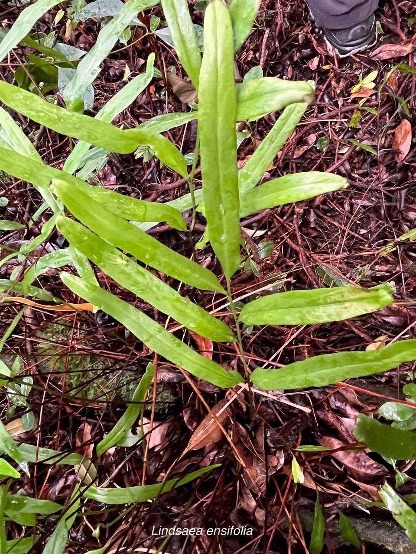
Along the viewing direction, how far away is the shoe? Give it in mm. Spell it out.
seven hundred forty-one millimetres
